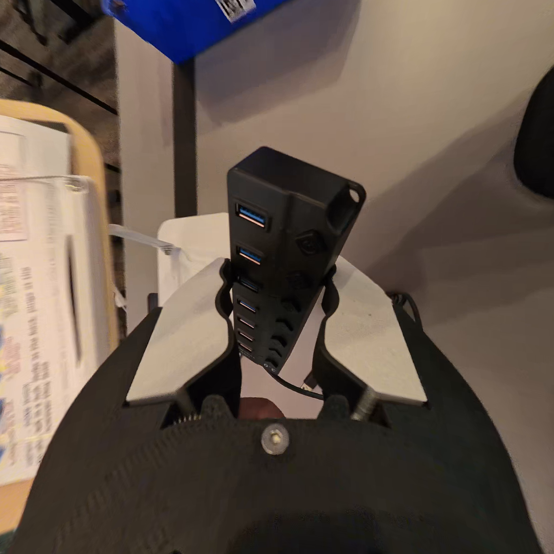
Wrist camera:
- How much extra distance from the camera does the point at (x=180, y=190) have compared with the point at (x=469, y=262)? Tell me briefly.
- 15.3 centimetres behind.
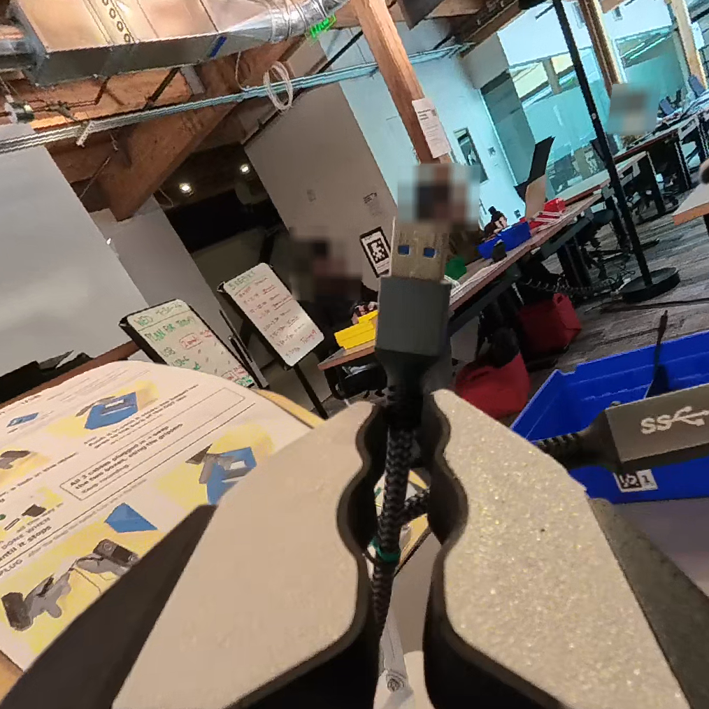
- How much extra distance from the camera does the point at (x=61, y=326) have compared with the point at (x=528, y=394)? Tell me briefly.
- 135.3 centimetres behind.
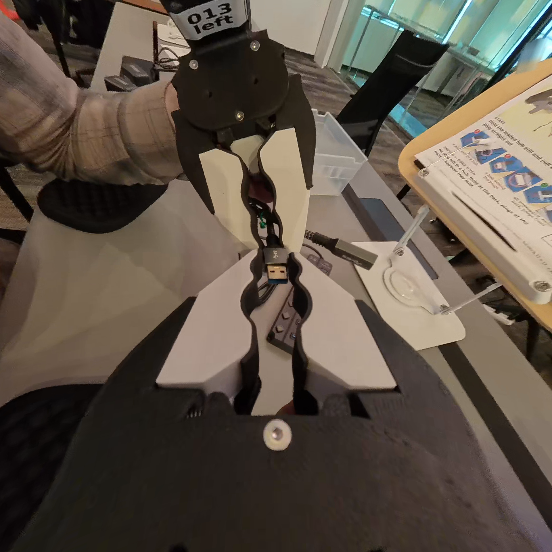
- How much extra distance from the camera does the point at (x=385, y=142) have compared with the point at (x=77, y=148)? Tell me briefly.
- 264.0 centimetres behind.
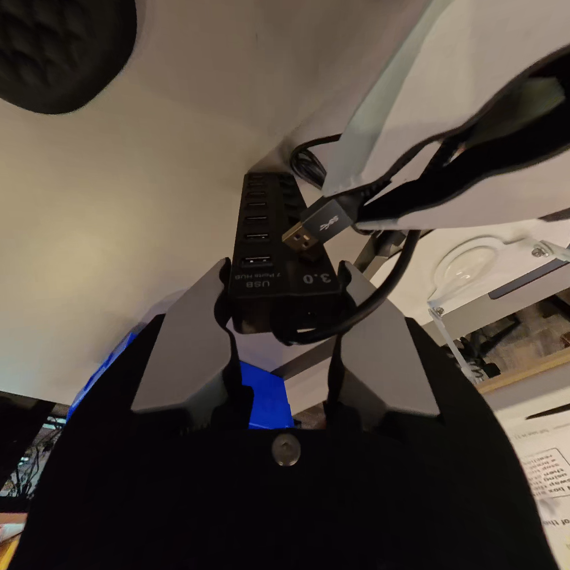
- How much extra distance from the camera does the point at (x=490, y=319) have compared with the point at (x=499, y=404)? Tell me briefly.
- 21.7 centimetres behind.
